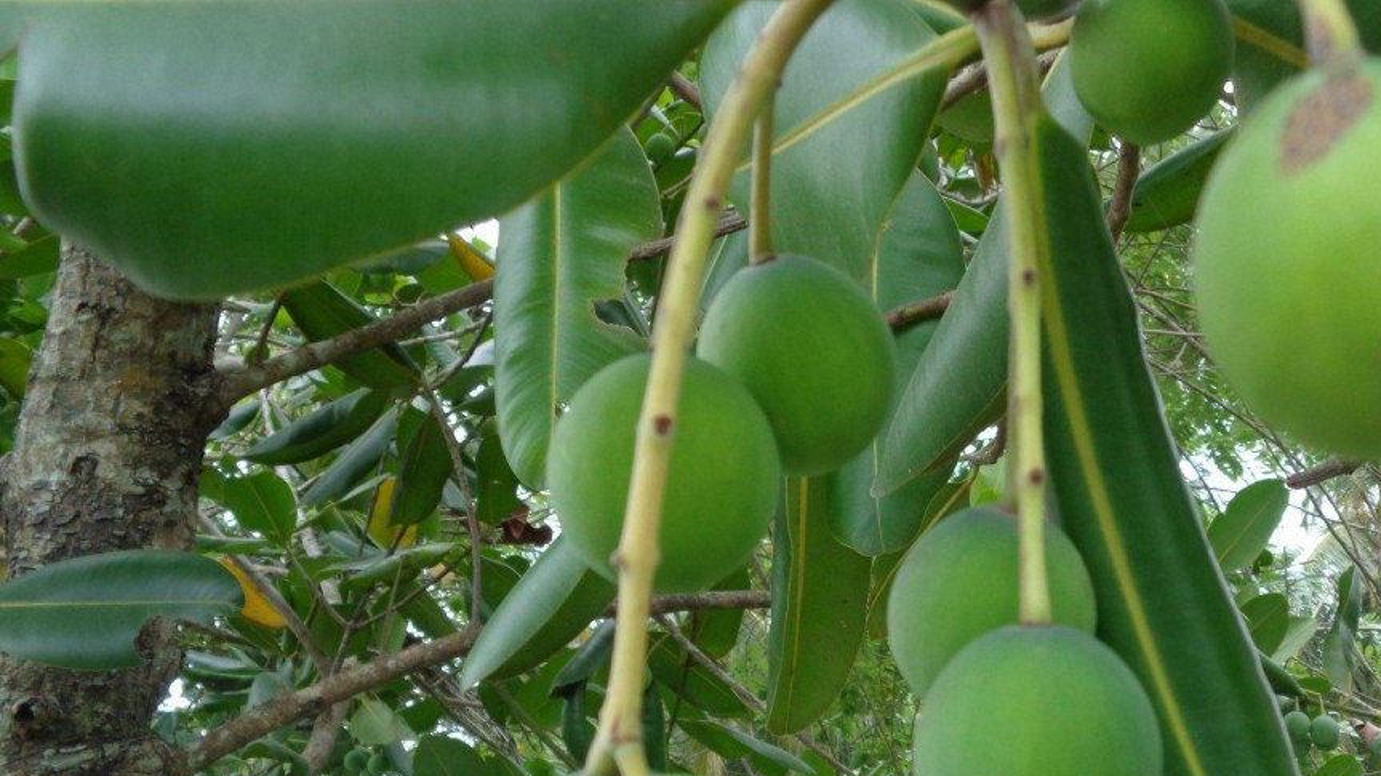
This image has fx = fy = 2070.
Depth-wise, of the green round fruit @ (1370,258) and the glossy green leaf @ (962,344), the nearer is the green round fruit.
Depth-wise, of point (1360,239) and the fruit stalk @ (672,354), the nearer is point (1360,239).
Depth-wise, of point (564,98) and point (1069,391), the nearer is point (564,98).
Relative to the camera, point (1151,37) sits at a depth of 27.9 cm.
